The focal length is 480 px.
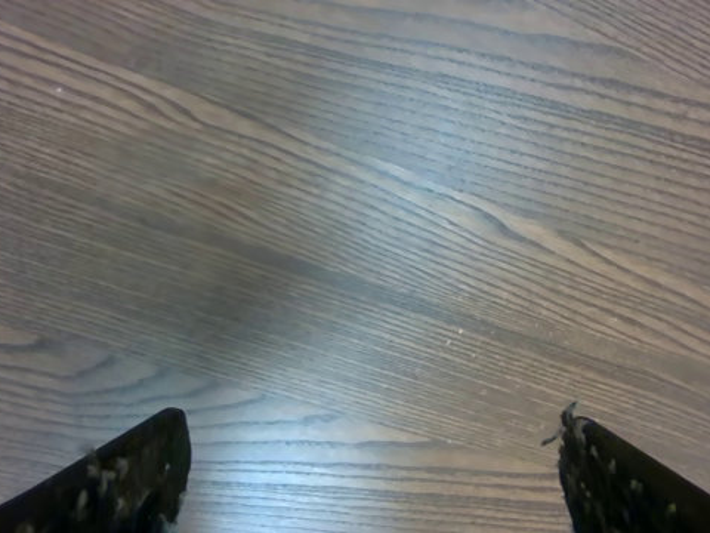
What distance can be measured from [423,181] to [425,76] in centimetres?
6.2

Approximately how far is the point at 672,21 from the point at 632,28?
2.8 centimetres

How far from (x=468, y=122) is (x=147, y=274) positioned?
21.3 cm

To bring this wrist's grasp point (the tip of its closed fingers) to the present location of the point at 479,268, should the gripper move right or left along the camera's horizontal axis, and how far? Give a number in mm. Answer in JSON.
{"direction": "right", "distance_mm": 77}

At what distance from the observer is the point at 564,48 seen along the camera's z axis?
28.7 cm

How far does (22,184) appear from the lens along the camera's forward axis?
10.76 inches

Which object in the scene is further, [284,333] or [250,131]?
[284,333]

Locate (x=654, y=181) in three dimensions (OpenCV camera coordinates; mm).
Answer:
(201, -57, 309)

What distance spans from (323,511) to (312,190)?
0.22 m

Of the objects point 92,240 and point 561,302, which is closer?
point 92,240

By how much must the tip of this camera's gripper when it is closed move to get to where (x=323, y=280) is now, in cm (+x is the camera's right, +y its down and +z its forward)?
(-2.4, -2.5, 20.5)

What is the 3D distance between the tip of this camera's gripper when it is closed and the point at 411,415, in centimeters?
24.1

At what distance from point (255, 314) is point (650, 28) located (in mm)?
305

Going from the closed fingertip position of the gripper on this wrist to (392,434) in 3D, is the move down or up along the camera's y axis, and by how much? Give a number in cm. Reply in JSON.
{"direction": "down", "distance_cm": 8.0}

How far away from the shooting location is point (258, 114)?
0.912 feet

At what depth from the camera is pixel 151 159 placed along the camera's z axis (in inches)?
10.91

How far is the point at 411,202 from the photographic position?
29.6 centimetres

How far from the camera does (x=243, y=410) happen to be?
0.31 meters

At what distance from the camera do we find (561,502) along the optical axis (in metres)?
0.35

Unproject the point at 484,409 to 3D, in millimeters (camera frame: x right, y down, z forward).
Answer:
(90, 99, 329)

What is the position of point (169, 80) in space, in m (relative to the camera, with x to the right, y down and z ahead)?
(-0.102, -0.103, 0.270)

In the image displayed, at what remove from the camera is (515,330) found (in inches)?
12.59

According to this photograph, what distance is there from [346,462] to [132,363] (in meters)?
0.15

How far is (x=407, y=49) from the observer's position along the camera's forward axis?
27.9 cm
